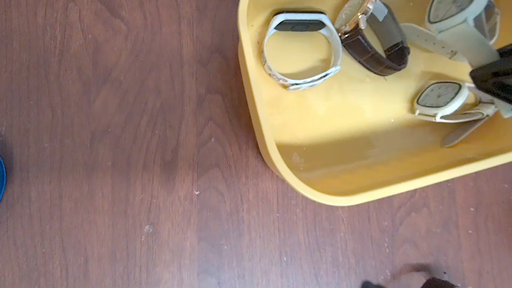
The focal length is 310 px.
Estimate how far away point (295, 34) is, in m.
0.269
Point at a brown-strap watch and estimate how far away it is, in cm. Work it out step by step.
Location: (365, 12)
Edges: (344, 5), (404, 68)
Apparent span = √((404 − 344)² + (68 − 5)²) = 87 px
Actual span ≈ 7.2 cm
Distance = focal length × actual span / apparent span = 310 × 7.2 / 87 = 25.7 cm
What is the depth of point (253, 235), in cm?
24.3
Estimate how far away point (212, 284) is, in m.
0.234
